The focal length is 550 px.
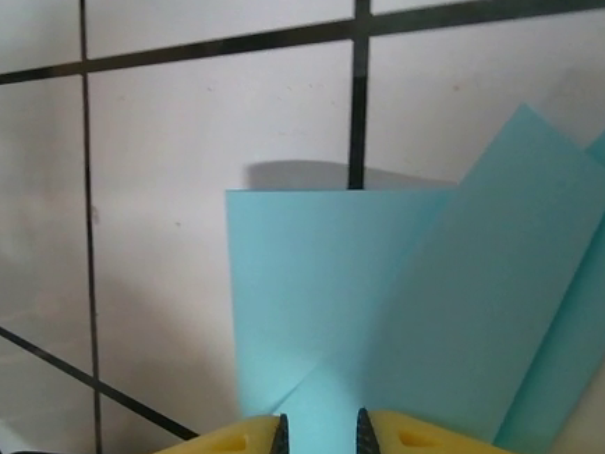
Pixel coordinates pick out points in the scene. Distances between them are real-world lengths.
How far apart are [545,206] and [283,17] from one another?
0.064m

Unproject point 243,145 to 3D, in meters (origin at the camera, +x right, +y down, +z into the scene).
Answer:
(-0.013, -0.018, 0.124)

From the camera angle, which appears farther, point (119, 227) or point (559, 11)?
point (119, 227)

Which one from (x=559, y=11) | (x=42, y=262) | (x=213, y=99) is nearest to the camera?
(x=559, y=11)

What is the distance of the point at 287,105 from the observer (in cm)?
11.4

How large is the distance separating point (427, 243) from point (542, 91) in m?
0.031

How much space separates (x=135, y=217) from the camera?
155mm

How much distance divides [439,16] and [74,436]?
18.1 cm

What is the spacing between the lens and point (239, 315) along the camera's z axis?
13.0 cm

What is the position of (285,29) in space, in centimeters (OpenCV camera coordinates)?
(-0.4, -4.0, 11.3)

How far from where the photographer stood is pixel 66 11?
16.8 centimetres

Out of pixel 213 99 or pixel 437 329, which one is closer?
pixel 437 329

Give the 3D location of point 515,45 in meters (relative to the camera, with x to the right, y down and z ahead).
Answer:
(0.032, -0.028, 0.084)

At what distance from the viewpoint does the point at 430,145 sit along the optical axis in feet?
0.310

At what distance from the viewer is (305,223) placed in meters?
0.114

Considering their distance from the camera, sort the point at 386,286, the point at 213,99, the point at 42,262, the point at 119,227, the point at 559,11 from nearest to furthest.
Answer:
the point at 559,11 < the point at 386,286 < the point at 213,99 < the point at 119,227 < the point at 42,262

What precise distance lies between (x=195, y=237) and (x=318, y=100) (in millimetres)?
50

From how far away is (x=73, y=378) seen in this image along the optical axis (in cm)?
18.9

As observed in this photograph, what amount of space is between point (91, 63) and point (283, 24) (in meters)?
0.076

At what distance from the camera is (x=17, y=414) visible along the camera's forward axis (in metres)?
0.224

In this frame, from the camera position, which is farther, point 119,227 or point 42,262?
point 42,262

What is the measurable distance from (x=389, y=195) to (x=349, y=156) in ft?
0.038

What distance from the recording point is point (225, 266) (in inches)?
5.19
